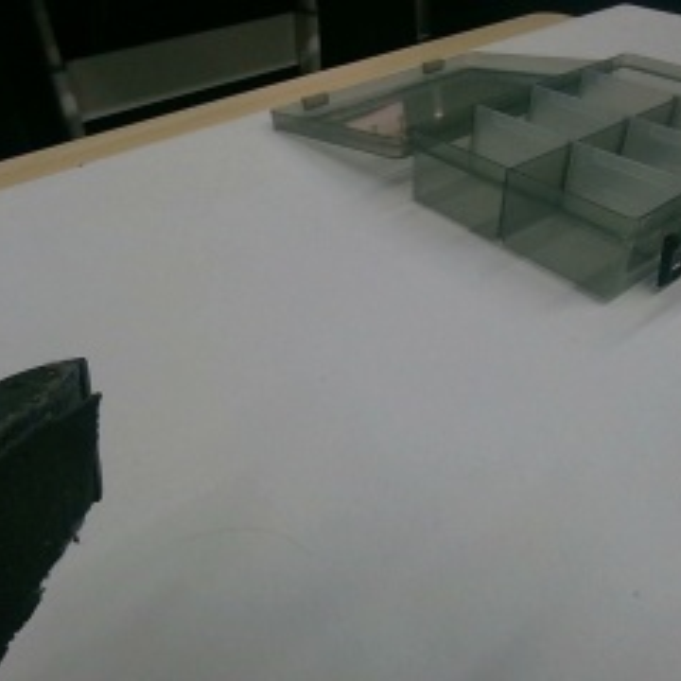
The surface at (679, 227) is 0.032 metres above the tabletop.
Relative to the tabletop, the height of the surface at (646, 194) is 0.030 metres.
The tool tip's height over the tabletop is 0.091 metres.
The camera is 0.172 metres above the tabletop.
